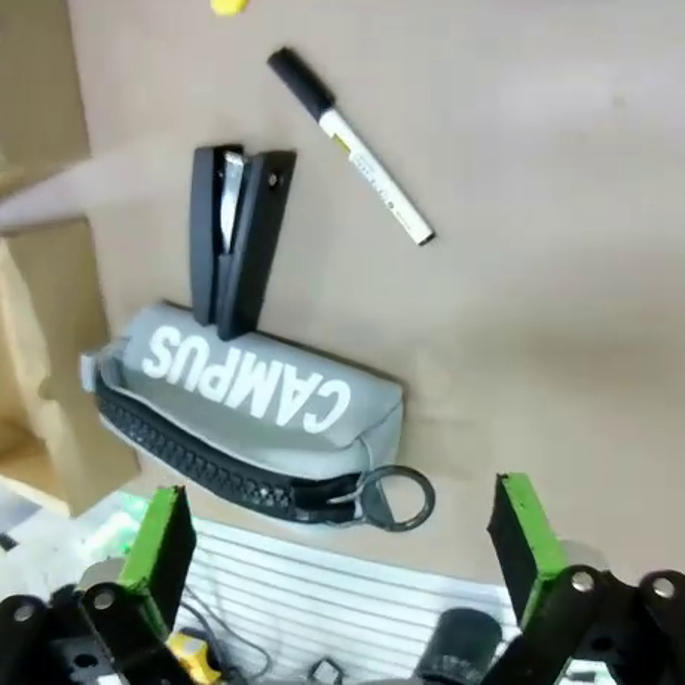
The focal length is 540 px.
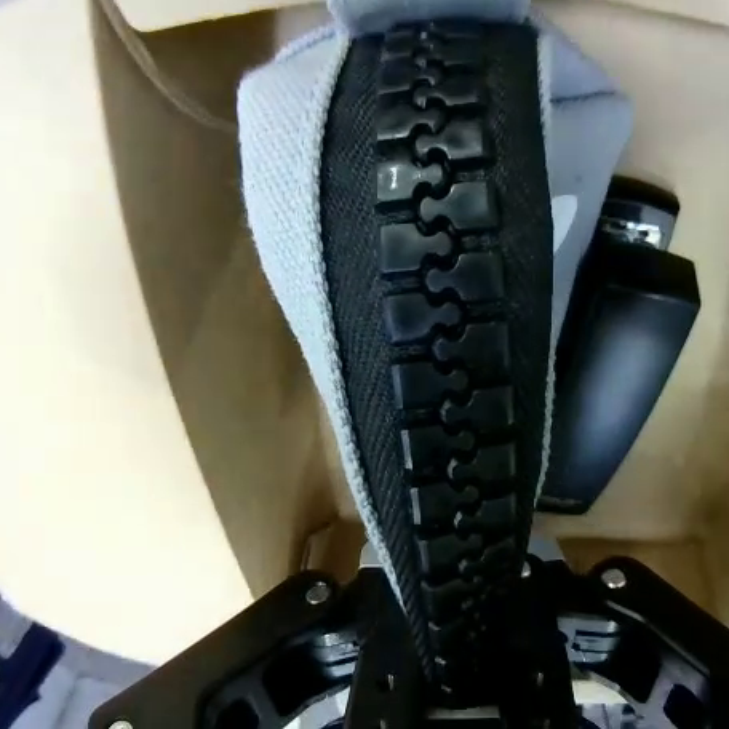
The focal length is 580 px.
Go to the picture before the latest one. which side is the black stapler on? left
